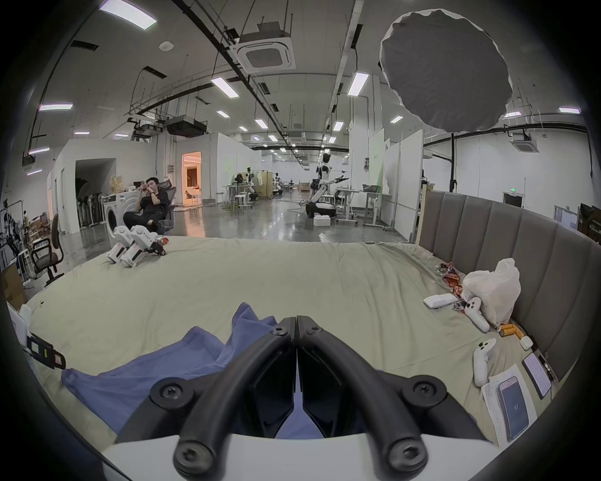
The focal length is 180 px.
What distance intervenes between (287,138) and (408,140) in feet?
18.012

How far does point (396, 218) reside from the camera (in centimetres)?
306.1

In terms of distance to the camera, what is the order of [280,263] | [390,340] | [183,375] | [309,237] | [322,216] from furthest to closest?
1. [322,216]
2. [309,237]
3. [280,263]
4. [390,340]
5. [183,375]

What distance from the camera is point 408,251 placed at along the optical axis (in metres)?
0.803

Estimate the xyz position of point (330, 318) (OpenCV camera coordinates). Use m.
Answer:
(0.073, 0.194, 0.419)

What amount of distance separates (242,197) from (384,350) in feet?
18.105

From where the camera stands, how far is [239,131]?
6269mm

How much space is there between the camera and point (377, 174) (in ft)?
11.201

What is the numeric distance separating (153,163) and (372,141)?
25.690 feet

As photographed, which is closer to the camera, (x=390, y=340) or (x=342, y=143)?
(x=390, y=340)

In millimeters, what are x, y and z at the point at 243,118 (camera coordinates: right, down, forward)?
(-2362, -5090, 6005)

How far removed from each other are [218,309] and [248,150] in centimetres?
740.4

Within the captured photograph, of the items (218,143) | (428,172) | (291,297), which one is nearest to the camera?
(291,297)

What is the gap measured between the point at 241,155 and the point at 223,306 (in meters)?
7.291

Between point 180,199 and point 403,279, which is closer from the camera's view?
point 403,279

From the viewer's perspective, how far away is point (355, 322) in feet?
1.306

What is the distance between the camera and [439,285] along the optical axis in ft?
1.692

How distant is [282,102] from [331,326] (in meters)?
7.781

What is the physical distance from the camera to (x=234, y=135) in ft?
20.529

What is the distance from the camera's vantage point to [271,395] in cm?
6.3

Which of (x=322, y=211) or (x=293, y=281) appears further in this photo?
(x=322, y=211)

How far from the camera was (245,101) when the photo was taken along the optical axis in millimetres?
5161

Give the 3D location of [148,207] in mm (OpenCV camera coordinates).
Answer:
(-1900, -418, 1654)
